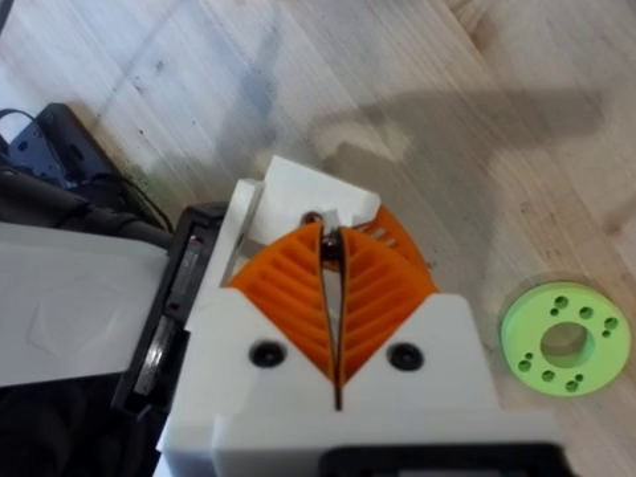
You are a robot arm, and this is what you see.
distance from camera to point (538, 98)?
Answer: 0.346 metres
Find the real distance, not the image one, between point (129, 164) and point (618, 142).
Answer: 0.384 metres
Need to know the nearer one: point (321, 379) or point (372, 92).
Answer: point (321, 379)
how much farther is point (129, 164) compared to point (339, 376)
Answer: 0.302 metres
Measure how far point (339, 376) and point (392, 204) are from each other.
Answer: 0.279 metres
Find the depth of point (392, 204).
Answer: 0.384 metres
